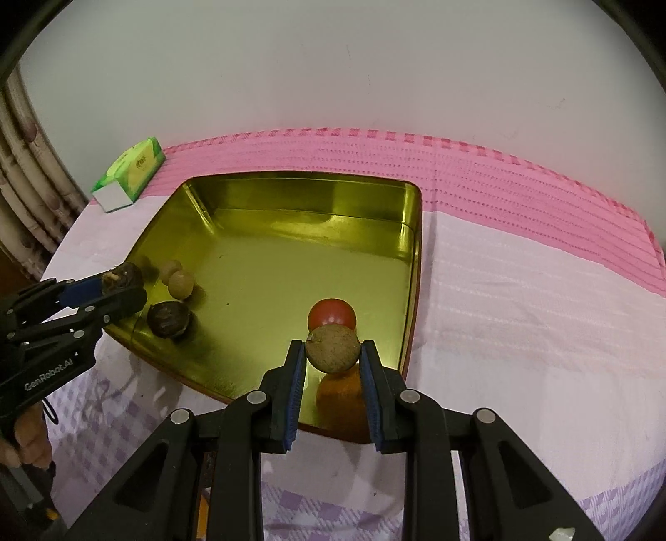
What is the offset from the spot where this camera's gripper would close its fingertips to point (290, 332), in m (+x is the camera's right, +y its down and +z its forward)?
(-0.030, -0.001, 0.052)

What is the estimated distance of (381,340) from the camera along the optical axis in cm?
17.0

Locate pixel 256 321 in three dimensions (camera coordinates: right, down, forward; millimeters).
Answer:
(-57, 29, 188)

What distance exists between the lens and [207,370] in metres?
0.17

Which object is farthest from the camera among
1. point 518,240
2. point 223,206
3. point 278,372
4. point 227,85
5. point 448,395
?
point 227,85

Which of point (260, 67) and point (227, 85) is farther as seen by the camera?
point (227, 85)

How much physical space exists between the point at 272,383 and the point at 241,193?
0.677 ft

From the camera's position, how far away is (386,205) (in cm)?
20.3

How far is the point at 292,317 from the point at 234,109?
366 millimetres

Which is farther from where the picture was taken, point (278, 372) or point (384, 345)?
point (384, 345)

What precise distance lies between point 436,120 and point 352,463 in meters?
0.38

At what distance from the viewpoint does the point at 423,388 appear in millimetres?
148

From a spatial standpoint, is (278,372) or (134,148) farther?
(134,148)

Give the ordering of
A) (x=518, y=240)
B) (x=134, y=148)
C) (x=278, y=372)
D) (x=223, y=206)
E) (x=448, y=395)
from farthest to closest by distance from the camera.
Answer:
(x=134, y=148), (x=223, y=206), (x=518, y=240), (x=448, y=395), (x=278, y=372)

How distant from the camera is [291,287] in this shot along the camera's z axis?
200mm

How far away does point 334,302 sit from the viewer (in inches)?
6.25

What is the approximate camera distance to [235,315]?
193 millimetres

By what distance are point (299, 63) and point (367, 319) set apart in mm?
339

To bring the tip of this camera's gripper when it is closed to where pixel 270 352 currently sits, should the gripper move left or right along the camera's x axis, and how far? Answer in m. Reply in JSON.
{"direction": "left", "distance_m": 0.045}

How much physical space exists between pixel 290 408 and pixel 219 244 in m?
0.20

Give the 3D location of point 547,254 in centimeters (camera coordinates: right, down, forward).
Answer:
(21.6, -2.9, 18.8)

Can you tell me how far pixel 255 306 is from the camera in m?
0.20

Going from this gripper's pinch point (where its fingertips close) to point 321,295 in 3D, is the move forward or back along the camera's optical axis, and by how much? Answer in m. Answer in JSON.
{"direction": "forward", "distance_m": 0.064}

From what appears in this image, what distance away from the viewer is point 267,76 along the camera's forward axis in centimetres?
27.5

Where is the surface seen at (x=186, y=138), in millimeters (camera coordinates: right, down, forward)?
(-290, -288, 392)

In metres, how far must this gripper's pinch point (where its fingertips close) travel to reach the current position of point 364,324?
0.05

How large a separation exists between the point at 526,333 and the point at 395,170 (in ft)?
0.71
